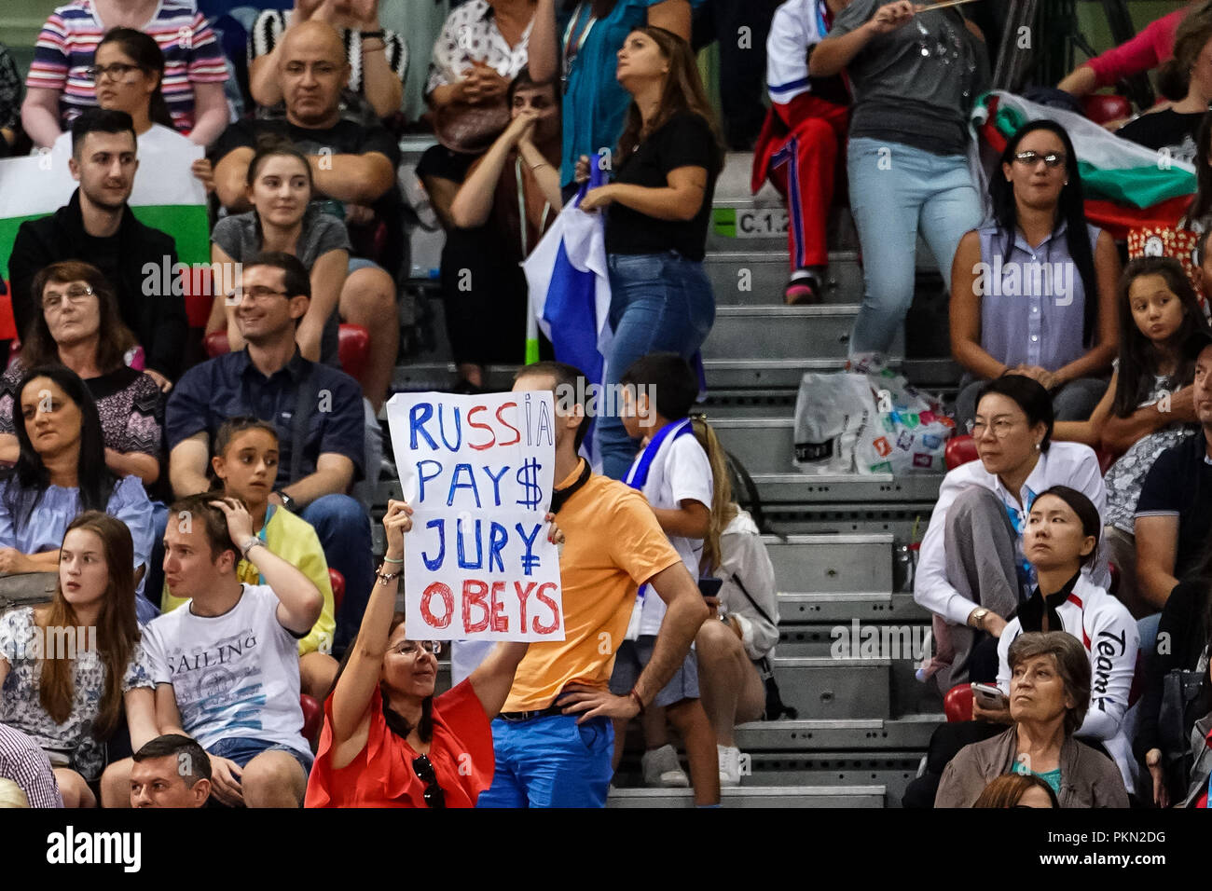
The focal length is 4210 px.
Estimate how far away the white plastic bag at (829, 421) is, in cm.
1360.9
